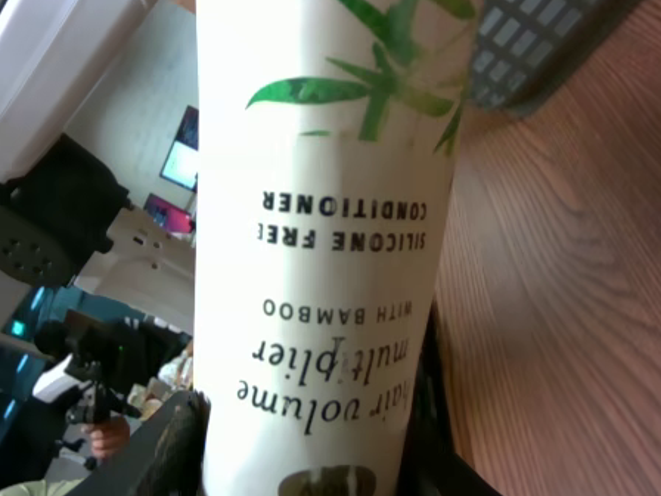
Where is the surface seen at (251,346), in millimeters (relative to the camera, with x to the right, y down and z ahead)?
(-11, 14, 66)

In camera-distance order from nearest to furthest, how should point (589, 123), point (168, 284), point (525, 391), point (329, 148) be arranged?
point (329, 148), point (168, 284), point (525, 391), point (589, 123)

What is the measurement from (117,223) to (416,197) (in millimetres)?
326

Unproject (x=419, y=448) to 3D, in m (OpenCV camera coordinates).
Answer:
(0.013, 0.029, 0.071)

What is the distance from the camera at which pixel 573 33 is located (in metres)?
0.511

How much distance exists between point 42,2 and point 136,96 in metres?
4.026

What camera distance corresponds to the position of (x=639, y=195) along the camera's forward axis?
39.7 centimetres

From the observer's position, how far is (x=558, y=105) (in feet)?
1.781

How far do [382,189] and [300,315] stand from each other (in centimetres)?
2.0

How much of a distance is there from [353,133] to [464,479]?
0.046 metres

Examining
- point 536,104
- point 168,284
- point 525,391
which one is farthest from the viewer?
point 536,104

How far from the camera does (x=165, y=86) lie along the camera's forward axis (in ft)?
12.743

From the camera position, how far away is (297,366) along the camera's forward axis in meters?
0.065

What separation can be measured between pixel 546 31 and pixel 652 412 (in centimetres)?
38.2

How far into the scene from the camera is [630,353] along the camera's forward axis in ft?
1.134

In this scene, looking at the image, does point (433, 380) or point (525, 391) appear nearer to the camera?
point (525, 391)

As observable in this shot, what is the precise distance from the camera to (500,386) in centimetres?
43.5

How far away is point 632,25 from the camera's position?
19.50 inches

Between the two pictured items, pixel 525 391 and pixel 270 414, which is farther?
pixel 525 391

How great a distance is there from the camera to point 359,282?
65mm

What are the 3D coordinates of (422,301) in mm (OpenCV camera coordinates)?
(14, 8, 75)

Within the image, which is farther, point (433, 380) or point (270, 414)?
point (433, 380)

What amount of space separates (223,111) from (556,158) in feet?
1.668
